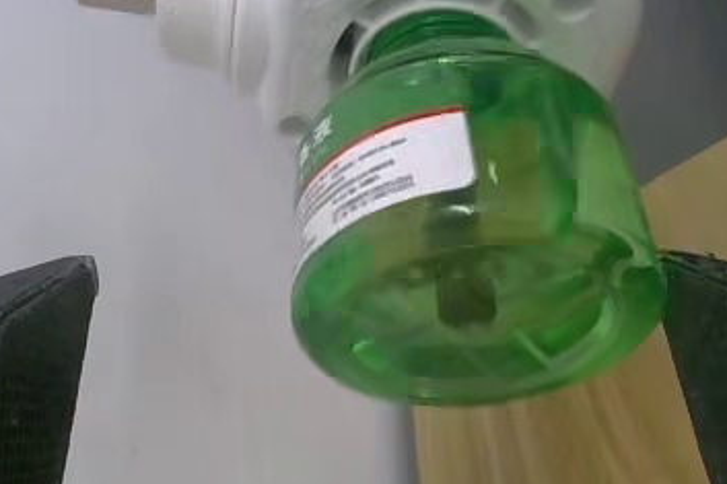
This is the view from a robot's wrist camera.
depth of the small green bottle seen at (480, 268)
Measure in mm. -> 89 mm
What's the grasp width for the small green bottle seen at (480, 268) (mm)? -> 40 mm
